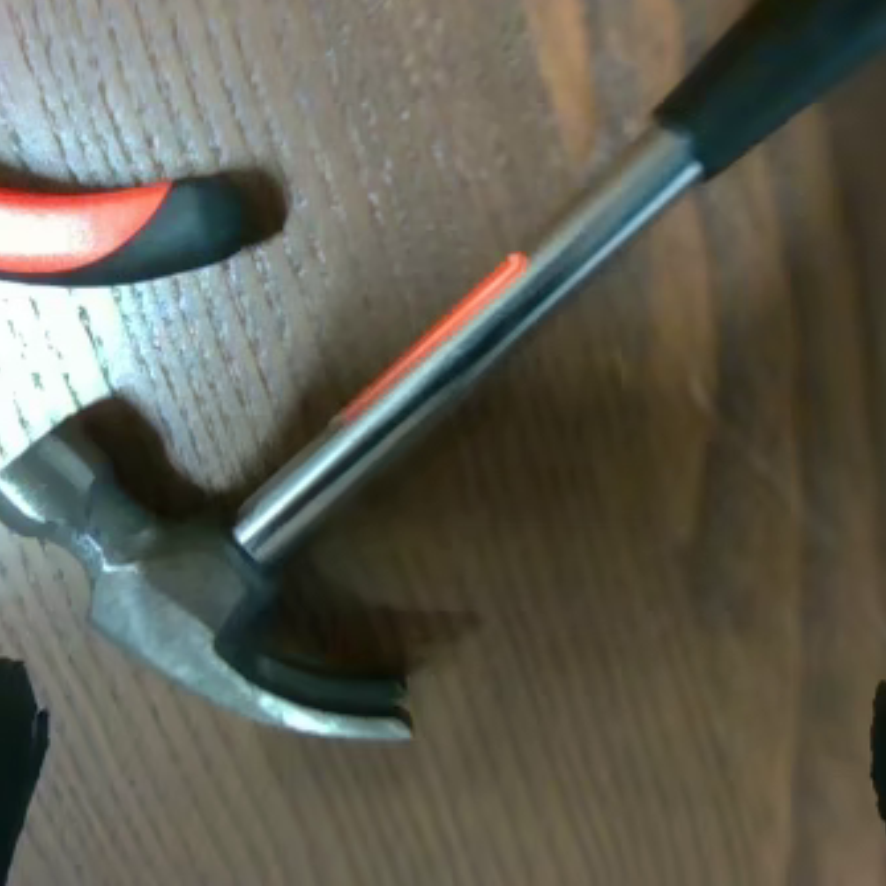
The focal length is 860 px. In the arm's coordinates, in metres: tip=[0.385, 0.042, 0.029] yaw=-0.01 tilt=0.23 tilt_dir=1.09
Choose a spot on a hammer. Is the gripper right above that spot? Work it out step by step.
Hammer: at (183, 572)
Where the gripper would land: (426, 563)
Error right in the picture ≈ -0.034 m
Error up in the picture ≈ 0.005 m
Picture right, in the arm's axes = (cos(yaw), sin(yaw)) = (cos(-0.01), sin(-0.01)) = (1.000, -0.010)
Picture up, in the arm's axes = (-sin(yaw), cos(yaw)) = (0.010, 1.000)
Move = error right × picture right + error up × picture up = -0.034 × (1.000, -0.010) + 0.005 × (0.010, 1.000) = (-0.034, 0.005) m
Target = tip + move = (0.385, 0.042) + (-0.034, 0.005) = (0.351, 0.047) m
Length of the move = √((-0.034)² + 0.005²) = 0.034 m
Lined up (within 0.02 m)? 0.034 ≥ 0.02, so no
